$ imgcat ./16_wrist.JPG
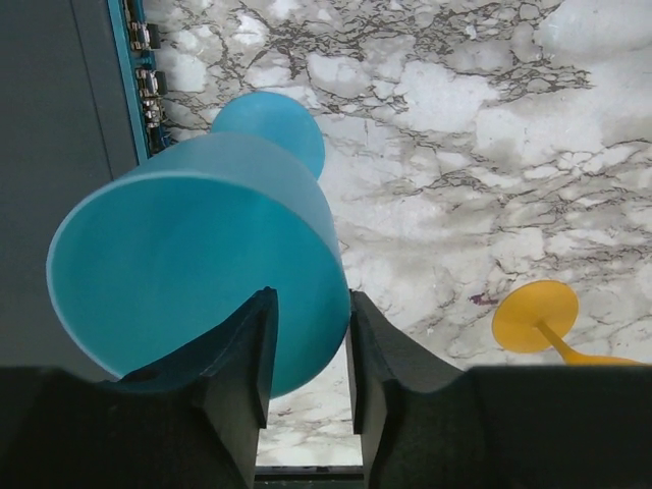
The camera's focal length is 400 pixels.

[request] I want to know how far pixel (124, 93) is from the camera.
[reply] approximately 20.2 centimetres
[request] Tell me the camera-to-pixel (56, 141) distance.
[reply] approximately 20.9 centimetres
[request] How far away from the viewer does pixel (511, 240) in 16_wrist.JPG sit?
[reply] approximately 30.6 centimetres
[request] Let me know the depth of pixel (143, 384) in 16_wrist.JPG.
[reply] approximately 6.5 centimetres
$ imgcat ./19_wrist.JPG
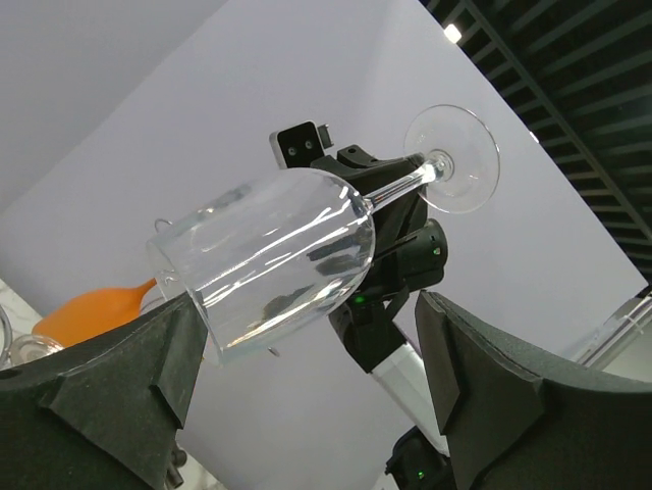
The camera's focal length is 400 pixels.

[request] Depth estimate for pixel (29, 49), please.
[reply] approximately 52.8 centimetres
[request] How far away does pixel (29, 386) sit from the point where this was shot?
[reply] approximately 6.3 centimetres
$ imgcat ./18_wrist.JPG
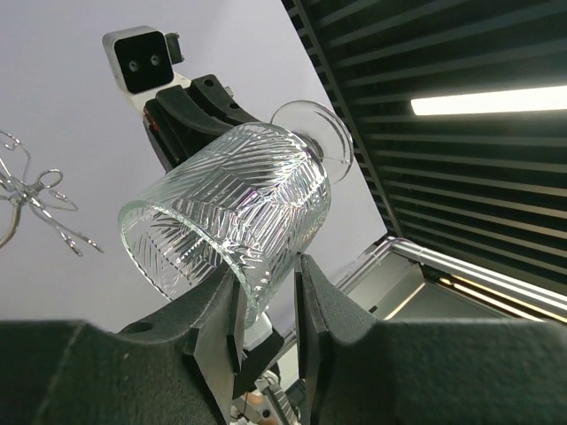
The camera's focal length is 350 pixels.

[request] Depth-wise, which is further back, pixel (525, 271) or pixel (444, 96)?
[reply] pixel (525, 271)
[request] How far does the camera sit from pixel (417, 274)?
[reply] approximately 370.2 centimetres
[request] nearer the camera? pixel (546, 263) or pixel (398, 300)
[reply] pixel (546, 263)
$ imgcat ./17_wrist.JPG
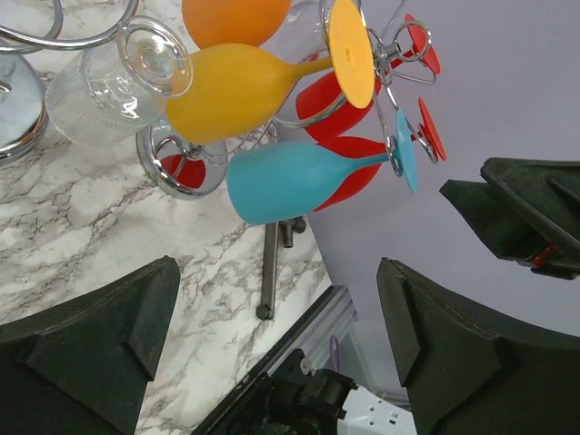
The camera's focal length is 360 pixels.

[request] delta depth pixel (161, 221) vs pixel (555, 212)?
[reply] approximately 28.6 centimetres
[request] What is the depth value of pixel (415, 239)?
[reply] approximately 67.2 centimetres
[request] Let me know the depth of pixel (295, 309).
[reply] approximately 67.8 centimetres
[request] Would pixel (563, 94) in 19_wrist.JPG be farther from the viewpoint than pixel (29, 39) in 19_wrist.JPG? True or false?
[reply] true
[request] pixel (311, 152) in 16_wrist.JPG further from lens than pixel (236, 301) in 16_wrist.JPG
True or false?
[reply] true
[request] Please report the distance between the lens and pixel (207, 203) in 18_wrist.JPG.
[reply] approximately 11.6 centimetres
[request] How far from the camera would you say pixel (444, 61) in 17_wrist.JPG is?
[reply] approximately 55.5 centimetres
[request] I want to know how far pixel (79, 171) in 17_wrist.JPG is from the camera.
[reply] approximately 42.2 centimetres
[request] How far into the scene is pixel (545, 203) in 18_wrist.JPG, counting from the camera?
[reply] approximately 218.3 centimetres
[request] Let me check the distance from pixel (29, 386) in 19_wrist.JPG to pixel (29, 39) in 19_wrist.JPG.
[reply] approximately 64.1 centimetres
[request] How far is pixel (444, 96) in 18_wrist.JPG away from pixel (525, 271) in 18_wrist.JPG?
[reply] approximately 162.7 centimetres
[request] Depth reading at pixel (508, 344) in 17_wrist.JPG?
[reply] approximately 6.3 centimetres
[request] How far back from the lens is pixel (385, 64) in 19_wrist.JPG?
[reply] approximately 75.4 centimetres
